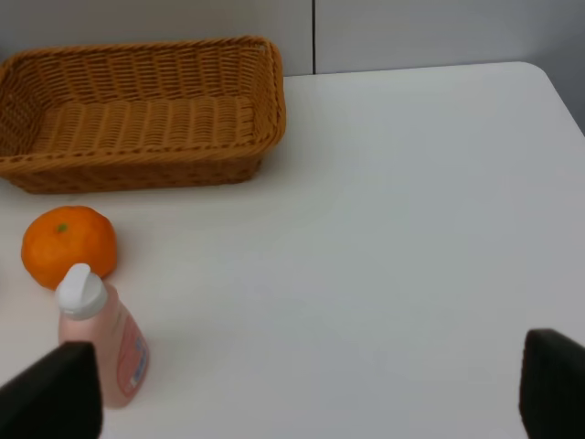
[request] L/R offset to the orange at (x=68, y=244) from the tips?
[a] 17 cm to the left [b] 17 cm to the right
[reply] a
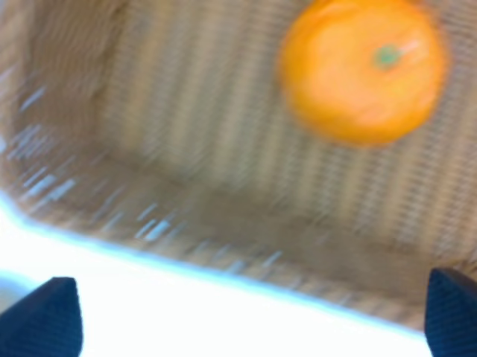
[request] L/R offset to the orange at (x=361, y=71) from the tips?
[a] 6 cm to the left [b] 6 cm to the right
[reply] b
